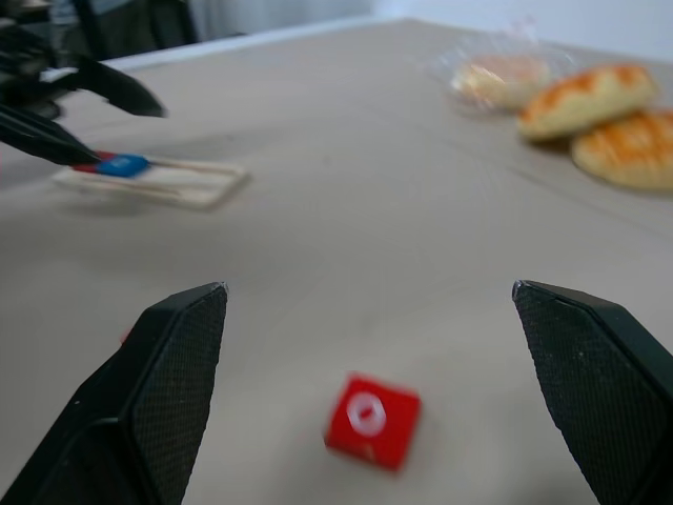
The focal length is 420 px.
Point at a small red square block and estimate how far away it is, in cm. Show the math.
Location: (372, 425)
Endpoints: (337, 407), (412, 434)
Size in the image = sqrt((412 - 337)^2 + (434 - 407)^2) = 80 px
Real size: about 2.9 cm
Depth = focal length * real size / size in the image = 420 * 2.9 / 80 = 15.2 cm
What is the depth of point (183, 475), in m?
0.07
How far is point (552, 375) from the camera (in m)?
0.08
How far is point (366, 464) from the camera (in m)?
0.14
